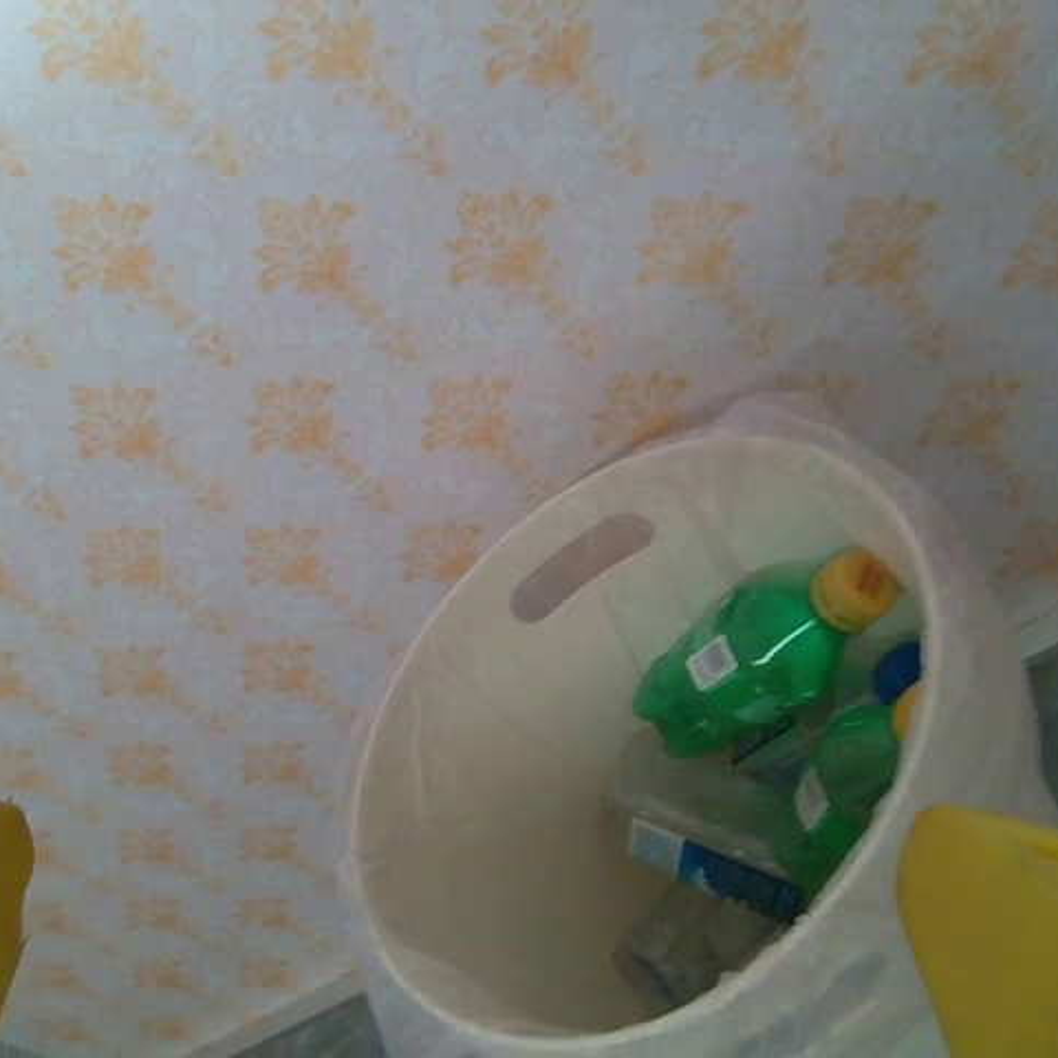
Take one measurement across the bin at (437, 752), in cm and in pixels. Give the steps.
Actual size ≈ 27.4 cm
Edges: (373, 728), (1034, 728)
Size in pixels = 1034 − 373 = 661 px
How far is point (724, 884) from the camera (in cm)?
44.7
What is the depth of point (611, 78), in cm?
37.5
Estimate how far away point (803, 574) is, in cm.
40.3
